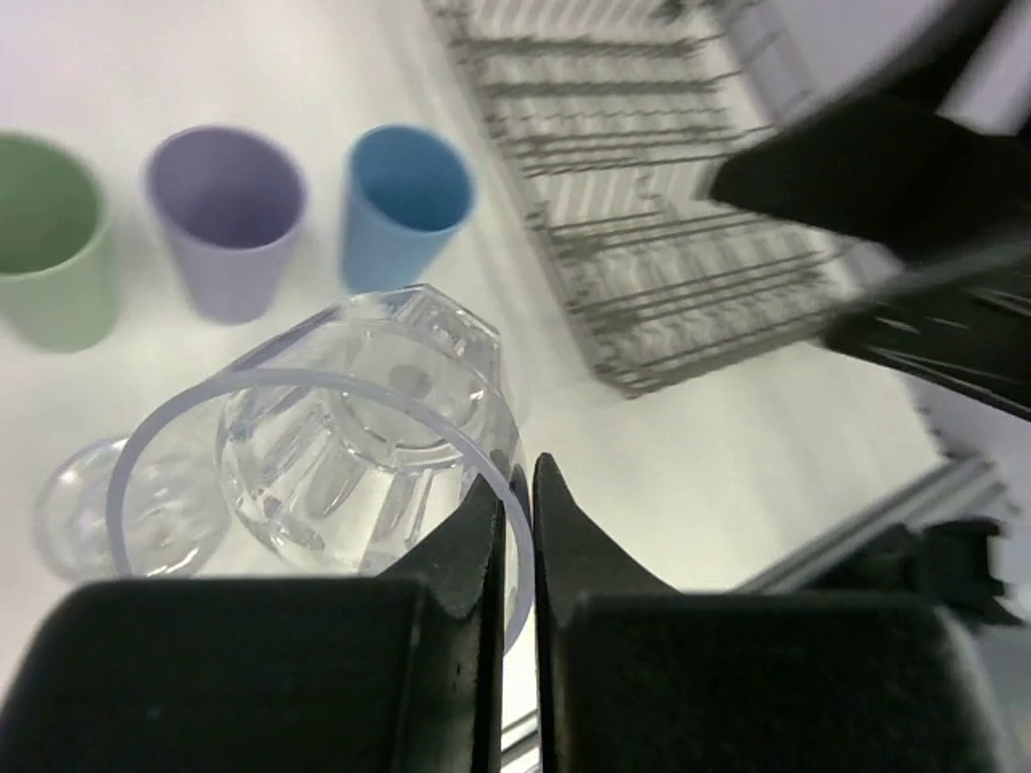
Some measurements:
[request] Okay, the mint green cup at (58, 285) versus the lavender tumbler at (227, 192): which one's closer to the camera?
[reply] The mint green cup
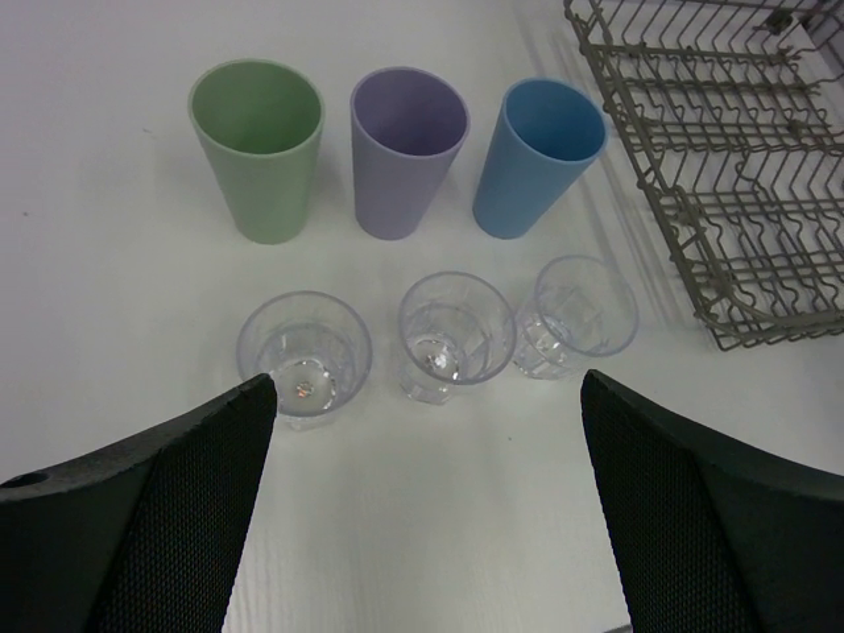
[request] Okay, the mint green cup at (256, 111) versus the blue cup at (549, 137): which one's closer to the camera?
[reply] The mint green cup
